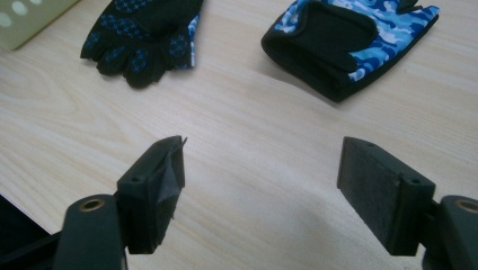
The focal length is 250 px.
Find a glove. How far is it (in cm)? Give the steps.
Location: (138, 44)
Edges: (85, 43), (193, 43)
Size in pixels = 193 - 85 = 108 px
Physical size ≈ 8.4 cm
Distance from the camera = focal length * physical size / size in pixels = 250 * 8.4 / 108 = 19.4 cm
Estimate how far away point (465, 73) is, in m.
0.160
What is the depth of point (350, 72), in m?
0.145
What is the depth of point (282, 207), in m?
0.127
